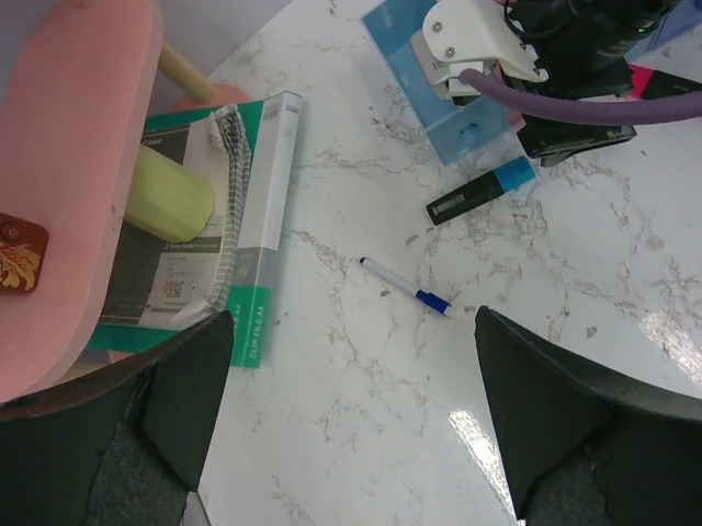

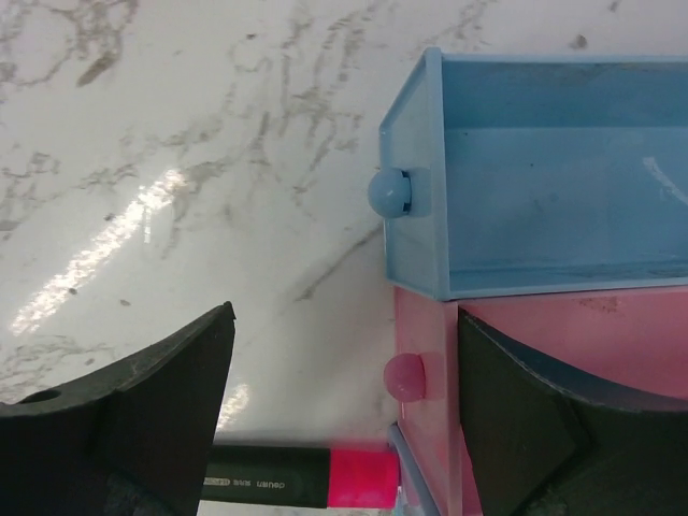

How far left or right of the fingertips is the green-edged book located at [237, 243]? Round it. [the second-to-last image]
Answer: left by 13 cm
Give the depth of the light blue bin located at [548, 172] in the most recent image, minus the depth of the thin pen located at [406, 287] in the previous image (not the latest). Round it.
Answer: -24 cm
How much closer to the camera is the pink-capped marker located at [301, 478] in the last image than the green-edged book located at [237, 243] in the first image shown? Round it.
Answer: 28 cm
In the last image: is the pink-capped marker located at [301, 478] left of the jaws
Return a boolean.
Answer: true
